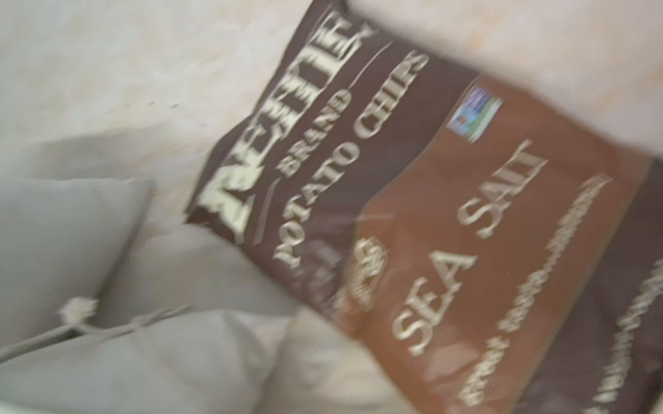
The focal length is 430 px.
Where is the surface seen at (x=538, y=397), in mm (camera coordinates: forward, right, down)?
(161, 82, 71)

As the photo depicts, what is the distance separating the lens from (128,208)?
0.311 m

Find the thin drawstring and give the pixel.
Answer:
(77,308)

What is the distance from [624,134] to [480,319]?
117 millimetres

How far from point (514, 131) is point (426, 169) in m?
0.046

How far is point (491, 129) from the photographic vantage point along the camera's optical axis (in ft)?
0.639

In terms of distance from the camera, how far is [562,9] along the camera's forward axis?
22.2cm

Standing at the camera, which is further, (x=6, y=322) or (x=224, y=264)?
(x=224, y=264)

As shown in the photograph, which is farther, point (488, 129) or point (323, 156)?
point (323, 156)

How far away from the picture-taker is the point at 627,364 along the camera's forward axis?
0.148 metres

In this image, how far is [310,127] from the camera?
0.245 meters

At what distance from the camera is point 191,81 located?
0.334 metres

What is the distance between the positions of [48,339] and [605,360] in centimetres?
23.4

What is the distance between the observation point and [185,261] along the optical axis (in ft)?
0.975

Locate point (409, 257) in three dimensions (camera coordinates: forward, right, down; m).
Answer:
(0.198, 0.038, 0.022)

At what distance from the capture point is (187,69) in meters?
0.338

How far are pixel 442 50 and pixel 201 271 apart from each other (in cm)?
19.5
